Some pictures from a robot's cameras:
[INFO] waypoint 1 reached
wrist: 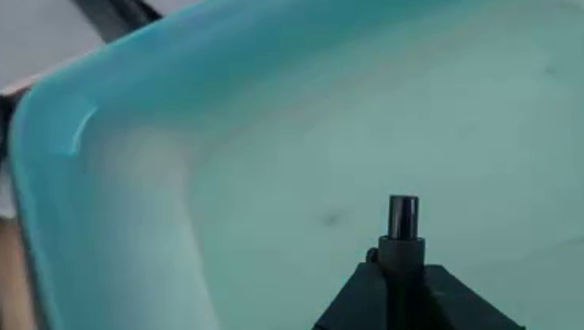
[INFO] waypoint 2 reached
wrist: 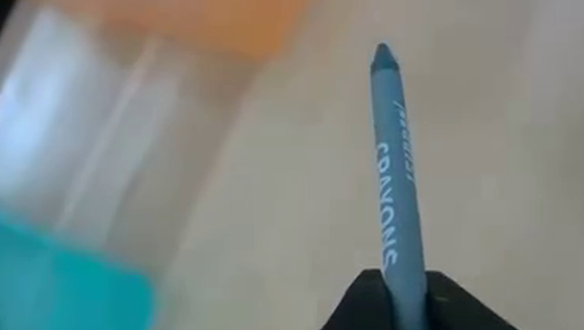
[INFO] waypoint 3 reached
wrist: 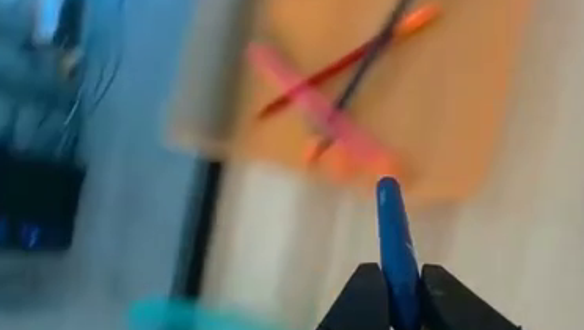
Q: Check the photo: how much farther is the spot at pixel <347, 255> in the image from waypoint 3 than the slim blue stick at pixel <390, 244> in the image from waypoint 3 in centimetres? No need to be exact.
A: 24 centimetres, approximately.
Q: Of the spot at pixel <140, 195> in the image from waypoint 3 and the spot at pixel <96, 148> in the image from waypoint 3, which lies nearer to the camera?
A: The spot at pixel <140, 195> in the image from waypoint 3, I think.
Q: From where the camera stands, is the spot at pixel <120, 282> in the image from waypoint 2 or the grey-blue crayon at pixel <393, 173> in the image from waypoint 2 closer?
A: The grey-blue crayon at pixel <393, 173> in the image from waypoint 2 is closer.
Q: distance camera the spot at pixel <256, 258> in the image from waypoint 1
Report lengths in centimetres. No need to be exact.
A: Around 19 centimetres.
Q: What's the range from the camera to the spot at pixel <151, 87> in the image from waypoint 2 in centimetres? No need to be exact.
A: About 34 centimetres.
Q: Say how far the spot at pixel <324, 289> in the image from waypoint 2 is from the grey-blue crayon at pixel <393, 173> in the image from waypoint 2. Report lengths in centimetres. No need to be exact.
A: The distance is about 14 centimetres.
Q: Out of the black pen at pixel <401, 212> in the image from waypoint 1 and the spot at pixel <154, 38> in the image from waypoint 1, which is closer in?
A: The black pen at pixel <401, 212> in the image from waypoint 1 is closer.
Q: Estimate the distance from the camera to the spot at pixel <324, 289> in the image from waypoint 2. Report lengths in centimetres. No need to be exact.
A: Around 24 centimetres.
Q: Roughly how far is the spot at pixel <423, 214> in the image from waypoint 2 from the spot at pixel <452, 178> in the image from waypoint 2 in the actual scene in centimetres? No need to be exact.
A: About 2 centimetres, straight-line.
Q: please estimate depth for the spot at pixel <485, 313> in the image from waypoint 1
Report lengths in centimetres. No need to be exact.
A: It's 8 centimetres away.
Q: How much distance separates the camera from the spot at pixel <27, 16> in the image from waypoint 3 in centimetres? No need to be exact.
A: Roughly 321 centimetres from the viewpoint.
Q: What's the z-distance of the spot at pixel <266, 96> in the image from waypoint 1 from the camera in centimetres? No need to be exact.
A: About 20 centimetres from the camera.
